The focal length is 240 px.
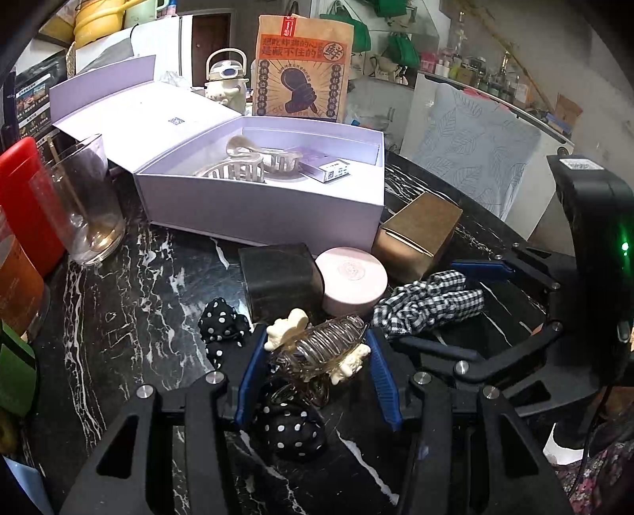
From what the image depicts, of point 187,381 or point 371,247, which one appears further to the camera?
point 371,247

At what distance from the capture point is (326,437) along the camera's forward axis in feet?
0.345

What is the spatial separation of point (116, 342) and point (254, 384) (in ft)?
0.410

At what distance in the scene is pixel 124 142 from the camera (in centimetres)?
17.7

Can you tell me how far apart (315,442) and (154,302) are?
0.144 m

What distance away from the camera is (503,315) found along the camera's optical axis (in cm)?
16.6

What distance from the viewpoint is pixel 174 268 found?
17.4cm

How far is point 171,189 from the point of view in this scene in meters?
0.175

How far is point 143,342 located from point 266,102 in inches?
14.61

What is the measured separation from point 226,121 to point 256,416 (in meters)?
0.354

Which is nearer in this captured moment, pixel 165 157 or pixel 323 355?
pixel 323 355

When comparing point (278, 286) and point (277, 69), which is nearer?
point (278, 286)

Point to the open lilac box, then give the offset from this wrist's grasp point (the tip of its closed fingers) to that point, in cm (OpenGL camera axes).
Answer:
(262, 202), offset (-3.8, 8.2, -3.6)

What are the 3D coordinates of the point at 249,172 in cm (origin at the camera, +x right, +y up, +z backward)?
(-7.3, 10.4, -24.3)

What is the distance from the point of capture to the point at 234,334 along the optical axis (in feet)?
0.394

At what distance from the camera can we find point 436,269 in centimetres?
19.8

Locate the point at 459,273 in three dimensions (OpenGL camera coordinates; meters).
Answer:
(0.114, -0.004, -0.169)

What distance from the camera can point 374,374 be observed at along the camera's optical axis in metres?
0.098
